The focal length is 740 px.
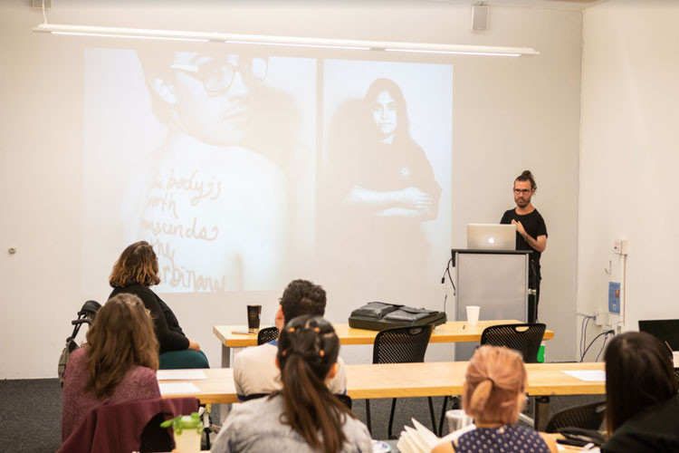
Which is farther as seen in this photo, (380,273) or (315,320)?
(380,273)

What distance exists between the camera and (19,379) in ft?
20.7

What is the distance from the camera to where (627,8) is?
6664 mm

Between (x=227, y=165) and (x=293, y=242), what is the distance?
93 cm

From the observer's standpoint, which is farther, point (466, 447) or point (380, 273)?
point (380, 273)

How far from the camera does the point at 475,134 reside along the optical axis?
7191mm

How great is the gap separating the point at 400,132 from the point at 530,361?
303 centimetres

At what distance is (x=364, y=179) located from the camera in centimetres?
696

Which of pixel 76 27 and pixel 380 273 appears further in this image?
pixel 380 273

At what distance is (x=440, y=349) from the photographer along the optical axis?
723cm

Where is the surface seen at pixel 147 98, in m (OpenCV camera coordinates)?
(-1.70, -1.13, 6.48)

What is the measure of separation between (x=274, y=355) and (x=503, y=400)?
1048 millimetres

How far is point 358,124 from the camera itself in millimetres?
6945

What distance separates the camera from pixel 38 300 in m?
6.32

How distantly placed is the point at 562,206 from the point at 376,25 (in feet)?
8.50

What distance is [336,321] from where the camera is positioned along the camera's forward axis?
276 inches

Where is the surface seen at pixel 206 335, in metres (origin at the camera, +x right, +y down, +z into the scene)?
(-1.20, 0.99, 6.67)

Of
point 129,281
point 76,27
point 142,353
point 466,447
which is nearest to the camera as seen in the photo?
point 466,447

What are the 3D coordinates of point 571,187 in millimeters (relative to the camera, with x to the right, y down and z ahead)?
(2349, -389, 7438)

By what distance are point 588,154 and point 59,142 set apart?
16.4 ft

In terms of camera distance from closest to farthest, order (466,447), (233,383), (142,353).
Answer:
(466,447), (142,353), (233,383)

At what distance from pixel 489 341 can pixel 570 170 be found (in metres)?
3.49

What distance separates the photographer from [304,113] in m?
6.82
